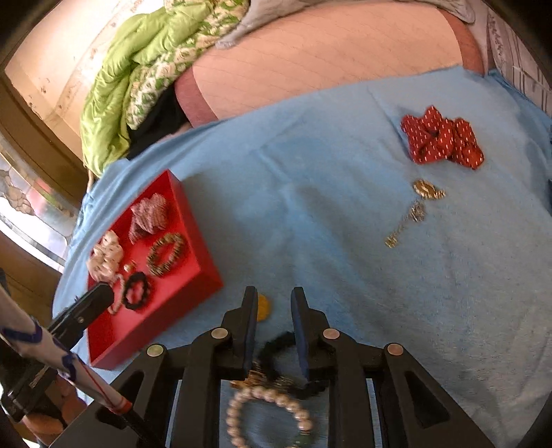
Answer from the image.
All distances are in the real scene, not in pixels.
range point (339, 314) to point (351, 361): 8 cm
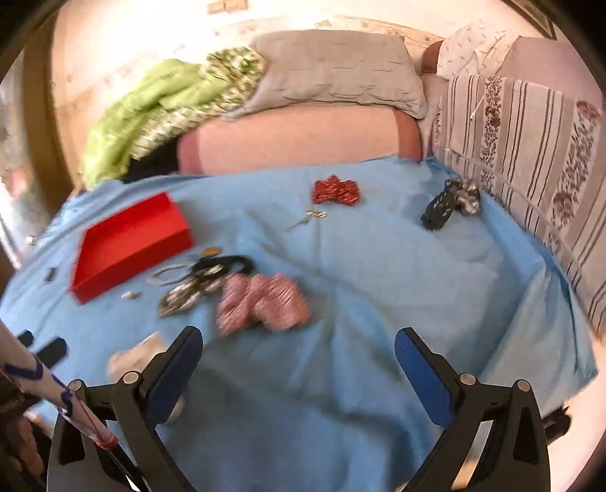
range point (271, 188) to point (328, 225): 20 cm
